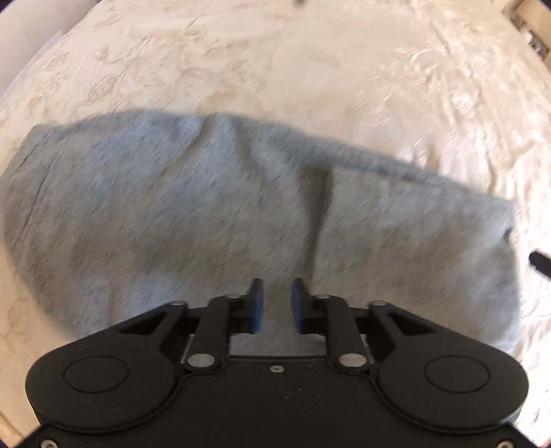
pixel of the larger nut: larger nut not found
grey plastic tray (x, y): no grey plastic tray visible
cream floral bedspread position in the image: (x=310, y=69)
